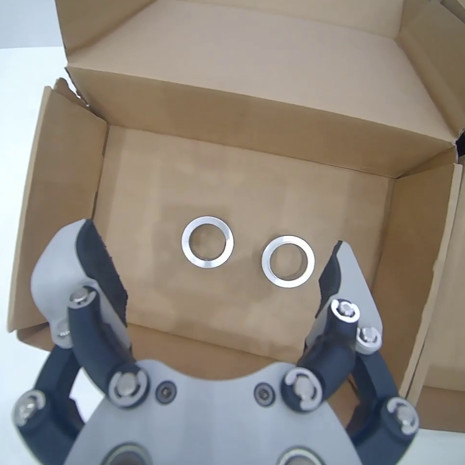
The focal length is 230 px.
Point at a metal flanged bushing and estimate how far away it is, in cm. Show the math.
Position in the image: (206, 220)
Edges: (181, 242), (233, 242)
Apparent size = 233 - 181 = 52 px
Actual size ≈ 4.9 cm
Depth = focal length * actual size / apparent size = 230 * 4.9 / 52 = 21.7 cm
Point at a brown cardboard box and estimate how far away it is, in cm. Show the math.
Position in the image: (272, 104)
Edges: (34, 143), (456, 204)
Apparent size = sqrt((456 - 34)^2 + (204 - 143)^2) = 426 px
Actual size ≈ 32.1 cm
Depth = focal length * actual size / apparent size = 230 * 32.1 / 426 = 17.3 cm
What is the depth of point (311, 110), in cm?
16.4
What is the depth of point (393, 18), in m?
0.257
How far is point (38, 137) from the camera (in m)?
0.176
